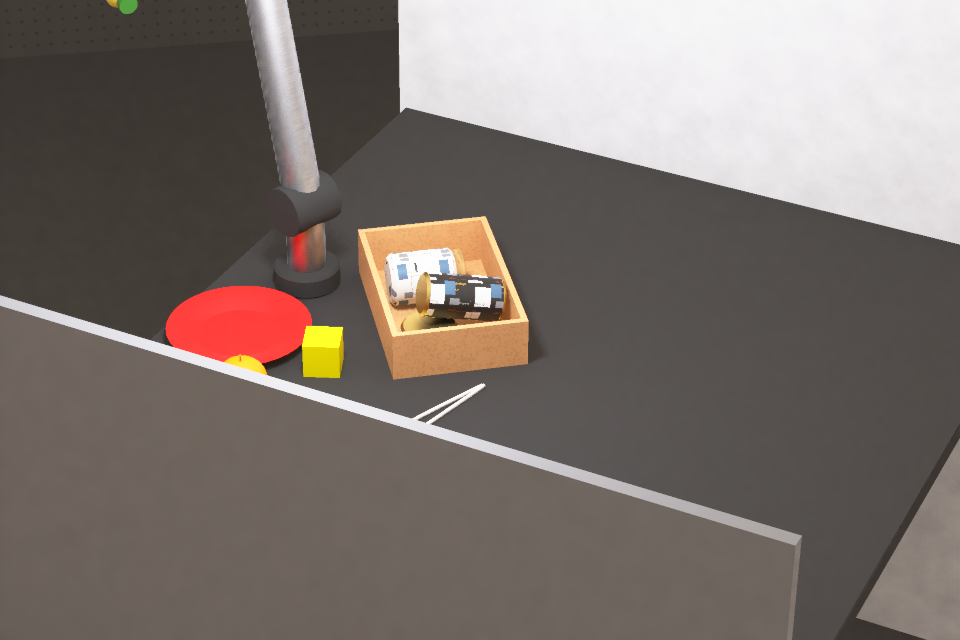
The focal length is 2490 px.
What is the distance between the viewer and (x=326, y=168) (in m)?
5.727

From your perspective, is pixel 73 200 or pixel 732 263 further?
pixel 73 200

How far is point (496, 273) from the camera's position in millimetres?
3762

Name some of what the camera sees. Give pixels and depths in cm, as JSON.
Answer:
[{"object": "jar", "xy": [414, 266], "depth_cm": 372.7}, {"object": "block", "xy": [322, 352], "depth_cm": 359.1}]

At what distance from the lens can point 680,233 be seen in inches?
155.64

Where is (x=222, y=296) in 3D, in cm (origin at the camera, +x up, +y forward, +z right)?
(3.6, 376.9, -39.0)

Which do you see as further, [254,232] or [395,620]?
[254,232]

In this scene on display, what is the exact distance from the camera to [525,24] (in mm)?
4098

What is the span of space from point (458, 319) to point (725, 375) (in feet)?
1.358

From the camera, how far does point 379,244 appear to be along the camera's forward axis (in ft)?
12.554

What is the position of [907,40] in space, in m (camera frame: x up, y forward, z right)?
(0.425, 3.792, 0.651)

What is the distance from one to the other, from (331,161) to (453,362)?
2.200 meters

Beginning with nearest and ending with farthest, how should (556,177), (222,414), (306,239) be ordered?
(222,414), (306,239), (556,177)

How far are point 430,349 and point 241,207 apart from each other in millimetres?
2058

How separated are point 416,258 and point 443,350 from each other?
0.642 feet

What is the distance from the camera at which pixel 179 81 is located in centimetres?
607.8

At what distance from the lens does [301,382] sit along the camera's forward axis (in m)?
3.604

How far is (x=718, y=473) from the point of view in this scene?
11.239 feet
